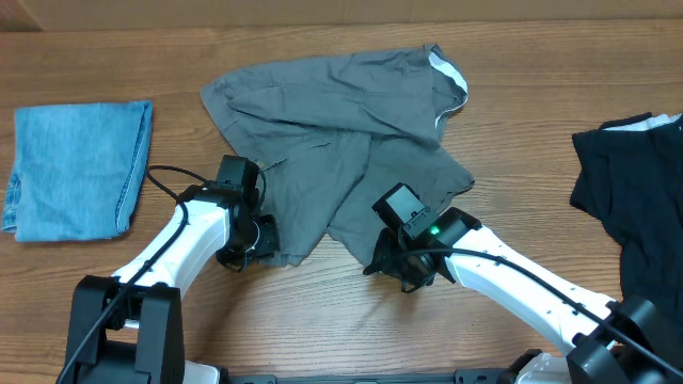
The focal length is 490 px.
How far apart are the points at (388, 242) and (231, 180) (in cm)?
26.0
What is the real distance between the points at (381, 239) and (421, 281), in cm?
8.9
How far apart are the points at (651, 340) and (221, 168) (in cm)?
55.9
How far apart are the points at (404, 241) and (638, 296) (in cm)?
32.9
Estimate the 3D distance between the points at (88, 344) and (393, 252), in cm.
44.2
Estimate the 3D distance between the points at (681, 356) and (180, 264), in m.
0.478
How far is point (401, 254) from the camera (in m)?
0.717
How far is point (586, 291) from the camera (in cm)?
46.3
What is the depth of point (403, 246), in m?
0.710
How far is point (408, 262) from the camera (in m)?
0.707
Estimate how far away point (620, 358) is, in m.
0.472
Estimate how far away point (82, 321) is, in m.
0.436
